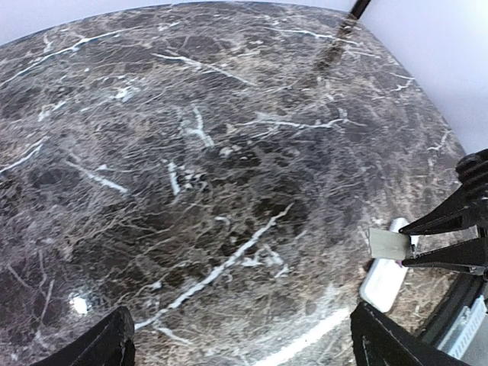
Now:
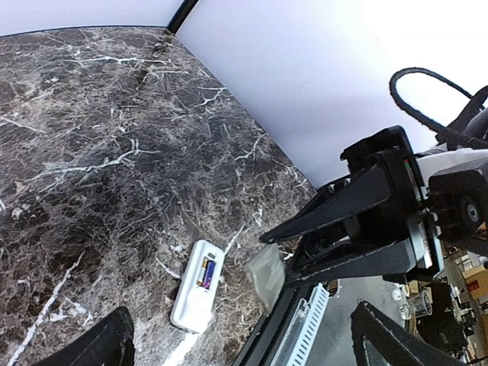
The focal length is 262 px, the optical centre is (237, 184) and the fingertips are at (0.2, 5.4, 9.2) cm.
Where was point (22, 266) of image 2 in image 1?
[224, 203]
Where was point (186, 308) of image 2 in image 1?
[379, 282]
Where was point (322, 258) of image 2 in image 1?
out of view
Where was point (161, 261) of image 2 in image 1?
[362, 230]
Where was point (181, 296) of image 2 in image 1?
[376, 270]
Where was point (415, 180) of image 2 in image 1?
out of view
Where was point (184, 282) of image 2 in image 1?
[382, 256]
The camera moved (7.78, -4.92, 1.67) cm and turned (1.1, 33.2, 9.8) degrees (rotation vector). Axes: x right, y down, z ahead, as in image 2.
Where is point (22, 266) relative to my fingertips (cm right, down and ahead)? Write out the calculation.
In image 1: (224, 203)
Lens distortion: too large to triangulate
Estimated depth ≈ 21.0 cm
Right of the camera ≈ -23.7 cm
Down from the camera ≈ 9.1 cm
From the fingertips = (right, down, depth) − fingertips = (-23.7, 9.1, 21.0) − (0.2, 5.4, 9.2) = (-23.9, 3.7, 11.8) cm
If I closed now, would that point be between the fingertips? no
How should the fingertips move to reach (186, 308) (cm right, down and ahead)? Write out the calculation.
In image 1: (379, 282)
Lens distortion: too large to triangulate
Estimated depth ≈ 29.5 cm
Right of the camera ≈ -6.3 cm
Down from the camera ≈ 15.3 cm
From the fingertips = (right, down, depth) − fingertips = (-6.3, 15.3, 29.5) − (0.2, 5.4, 9.2) = (-6.5, 9.9, 20.3) cm
If I closed now, would that point be between the fingertips? no
